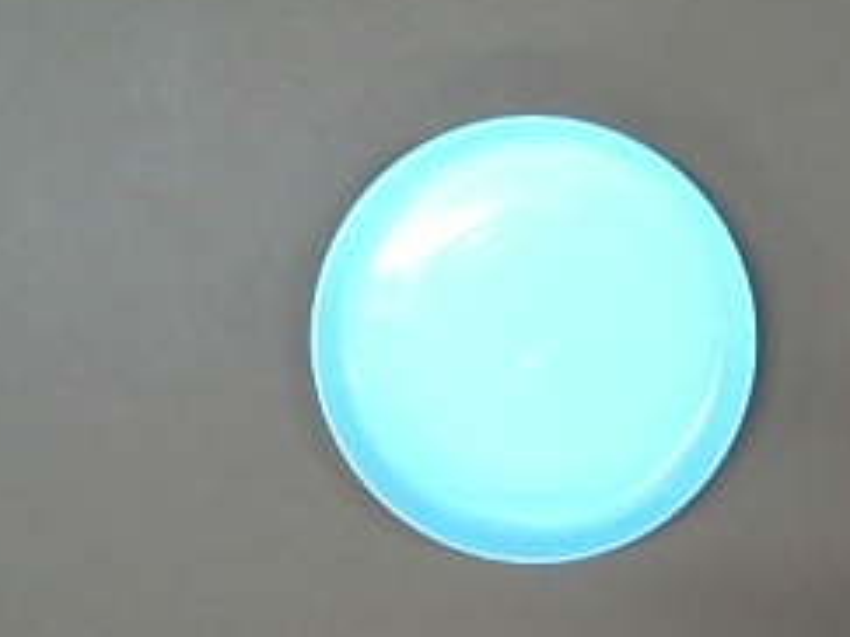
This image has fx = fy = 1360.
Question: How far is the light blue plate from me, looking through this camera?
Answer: 57.5 centimetres.

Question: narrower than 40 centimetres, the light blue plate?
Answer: Yes.

